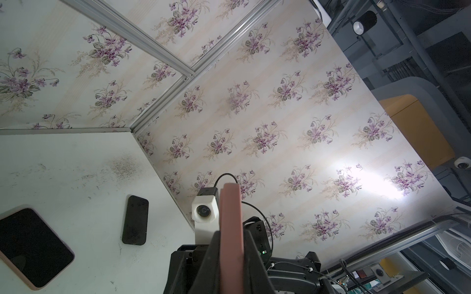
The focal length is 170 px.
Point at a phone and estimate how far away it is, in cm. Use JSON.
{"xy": [135, 231], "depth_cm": 53.1}
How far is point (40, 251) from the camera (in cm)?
34.2
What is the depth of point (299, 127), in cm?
73.1
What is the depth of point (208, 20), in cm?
59.6
